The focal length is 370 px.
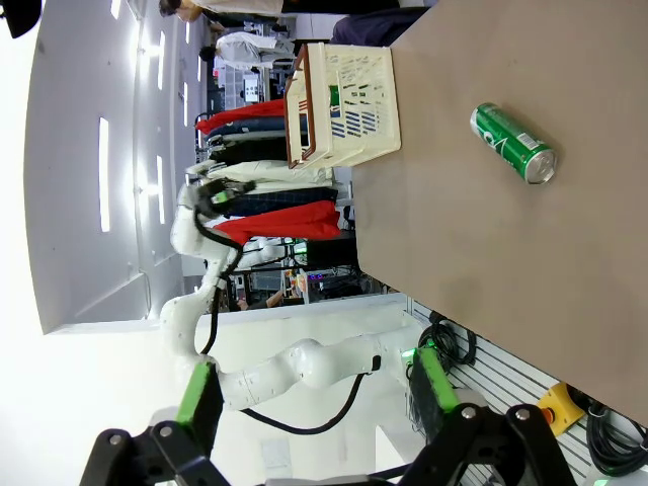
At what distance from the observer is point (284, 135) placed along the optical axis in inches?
84.87

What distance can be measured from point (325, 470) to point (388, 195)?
1984 millimetres

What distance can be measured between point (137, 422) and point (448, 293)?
207.8 centimetres

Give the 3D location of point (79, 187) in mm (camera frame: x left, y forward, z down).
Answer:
(2000, 2480, -511)

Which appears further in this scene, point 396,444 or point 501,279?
point 396,444

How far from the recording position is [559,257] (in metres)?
0.38

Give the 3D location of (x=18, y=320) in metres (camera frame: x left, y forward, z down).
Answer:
(1.927, 1.684, 0.441)

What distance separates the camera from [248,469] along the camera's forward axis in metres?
1.96

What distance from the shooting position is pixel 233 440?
75.89 inches

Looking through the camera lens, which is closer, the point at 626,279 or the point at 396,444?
the point at 626,279

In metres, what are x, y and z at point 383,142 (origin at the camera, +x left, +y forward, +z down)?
(-0.129, 0.777, -0.239)

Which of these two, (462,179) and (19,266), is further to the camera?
(19,266)

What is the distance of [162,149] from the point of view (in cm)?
515.2

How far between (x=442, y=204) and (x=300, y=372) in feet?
1.97

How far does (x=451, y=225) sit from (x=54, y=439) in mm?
2737

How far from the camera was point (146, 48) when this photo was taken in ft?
12.99

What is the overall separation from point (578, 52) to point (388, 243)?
677 mm

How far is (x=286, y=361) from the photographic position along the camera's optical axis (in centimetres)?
97.8

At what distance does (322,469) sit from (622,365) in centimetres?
224.9

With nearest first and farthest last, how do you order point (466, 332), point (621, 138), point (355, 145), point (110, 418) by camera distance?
point (621, 138) < point (355, 145) < point (466, 332) < point (110, 418)

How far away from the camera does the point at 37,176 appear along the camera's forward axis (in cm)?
179.7

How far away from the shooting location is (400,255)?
0.86 metres

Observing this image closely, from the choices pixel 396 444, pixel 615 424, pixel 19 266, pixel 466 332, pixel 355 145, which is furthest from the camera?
pixel 19 266
